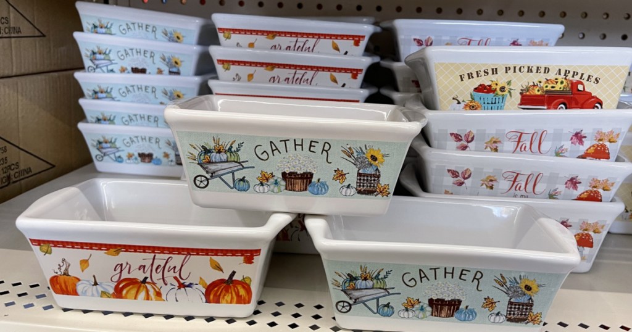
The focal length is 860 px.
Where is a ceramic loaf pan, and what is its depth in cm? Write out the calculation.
Pixel: (149, 249)
Edge pixels: (18, 226), (268, 264)
Span in the image = sqrt((268 - 18)^2 + (264 - 226)^2) = 253 px
True span ≈ 22.5 cm
Distance from the camera = focal length * true span / span in the image = 860 * 22.5 / 253 = 76.5 cm
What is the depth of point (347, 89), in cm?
99.8
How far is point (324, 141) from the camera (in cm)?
76.2
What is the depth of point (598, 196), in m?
0.87
